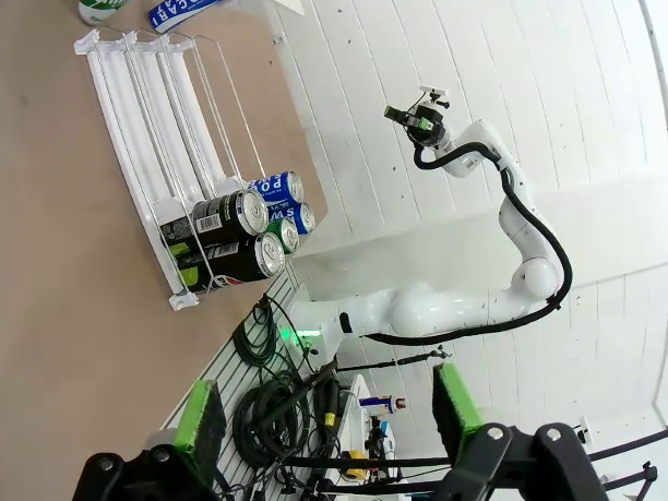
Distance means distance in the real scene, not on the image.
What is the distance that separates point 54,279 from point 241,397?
0.57 meters

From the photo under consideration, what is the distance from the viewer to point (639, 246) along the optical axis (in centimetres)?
178.1

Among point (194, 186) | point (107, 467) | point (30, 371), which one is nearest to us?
point (107, 467)

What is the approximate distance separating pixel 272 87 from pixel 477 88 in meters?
1.25

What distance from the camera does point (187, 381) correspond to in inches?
18.91

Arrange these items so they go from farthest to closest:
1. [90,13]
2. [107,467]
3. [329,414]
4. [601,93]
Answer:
[601,93] > [329,414] > [90,13] > [107,467]

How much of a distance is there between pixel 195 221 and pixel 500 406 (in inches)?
103.65

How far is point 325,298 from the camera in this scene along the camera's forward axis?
2.35m

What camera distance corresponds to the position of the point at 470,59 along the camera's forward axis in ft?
5.55

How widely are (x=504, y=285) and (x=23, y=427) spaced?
218.3cm

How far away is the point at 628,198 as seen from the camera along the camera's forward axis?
172.0cm

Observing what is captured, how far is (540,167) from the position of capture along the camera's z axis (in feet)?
5.94

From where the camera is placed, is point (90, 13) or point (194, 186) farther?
point (194, 186)

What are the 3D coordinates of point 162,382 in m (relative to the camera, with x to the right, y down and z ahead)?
(-0.212, 0.162, 0.439)

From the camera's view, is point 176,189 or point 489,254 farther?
point 489,254

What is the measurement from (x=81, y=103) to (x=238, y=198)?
0.765 feet

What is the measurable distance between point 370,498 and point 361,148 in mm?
1597

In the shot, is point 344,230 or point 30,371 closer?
point 30,371

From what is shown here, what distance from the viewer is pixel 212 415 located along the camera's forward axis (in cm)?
12.2

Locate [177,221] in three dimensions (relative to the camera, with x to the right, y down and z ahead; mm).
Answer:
(-194, -37, 465)

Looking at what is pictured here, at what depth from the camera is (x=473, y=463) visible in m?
0.08

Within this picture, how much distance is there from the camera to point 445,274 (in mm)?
2120

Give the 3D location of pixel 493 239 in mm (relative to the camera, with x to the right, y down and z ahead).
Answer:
(851, -60, 1998)
